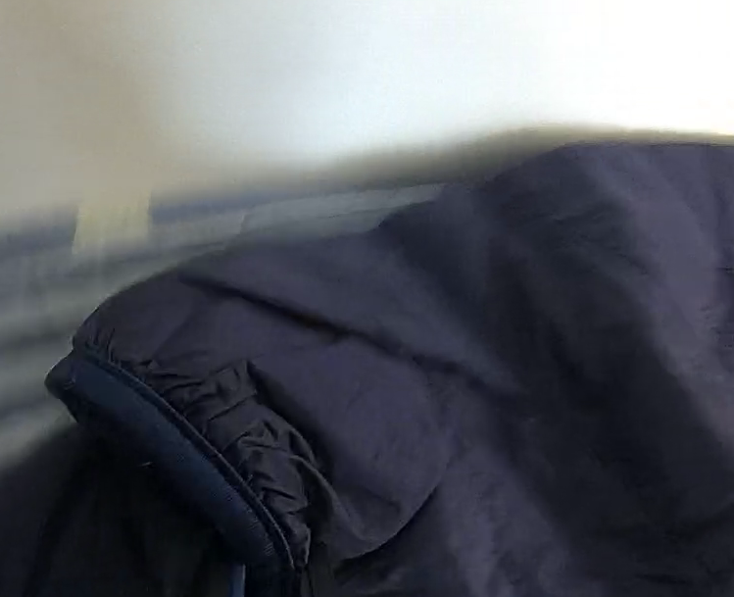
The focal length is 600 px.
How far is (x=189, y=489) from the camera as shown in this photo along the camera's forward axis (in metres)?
0.093

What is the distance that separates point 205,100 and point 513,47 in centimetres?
12.2

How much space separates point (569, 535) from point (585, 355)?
5.2 centimetres

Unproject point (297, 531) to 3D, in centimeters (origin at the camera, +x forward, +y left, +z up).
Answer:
(9.5, 1.1, -3.9)

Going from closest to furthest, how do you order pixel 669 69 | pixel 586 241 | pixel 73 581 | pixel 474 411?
pixel 73 581
pixel 474 411
pixel 586 241
pixel 669 69

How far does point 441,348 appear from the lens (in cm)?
15.6

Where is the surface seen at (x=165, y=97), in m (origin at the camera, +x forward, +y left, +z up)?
(0.185, 0.064, 0.069)

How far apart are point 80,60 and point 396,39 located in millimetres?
107

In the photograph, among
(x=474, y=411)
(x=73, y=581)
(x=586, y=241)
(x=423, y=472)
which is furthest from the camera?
(x=586, y=241)

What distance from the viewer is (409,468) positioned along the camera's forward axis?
0.131m

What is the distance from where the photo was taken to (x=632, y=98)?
27.2 centimetres

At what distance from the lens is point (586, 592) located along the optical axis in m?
0.139

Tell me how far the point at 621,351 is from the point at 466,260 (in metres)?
0.055

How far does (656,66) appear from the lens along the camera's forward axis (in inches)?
10.05

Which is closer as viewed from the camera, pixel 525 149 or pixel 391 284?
pixel 391 284

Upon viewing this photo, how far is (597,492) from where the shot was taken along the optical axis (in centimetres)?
15.5

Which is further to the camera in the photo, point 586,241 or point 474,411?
point 586,241

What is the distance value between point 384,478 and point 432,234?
8.0cm

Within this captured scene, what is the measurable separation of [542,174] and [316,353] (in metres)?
0.119

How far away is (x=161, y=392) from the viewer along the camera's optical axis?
0.328ft

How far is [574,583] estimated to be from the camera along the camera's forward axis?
0.140m

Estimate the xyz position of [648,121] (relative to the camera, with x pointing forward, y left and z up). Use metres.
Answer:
(0.291, -0.154, 0.099)
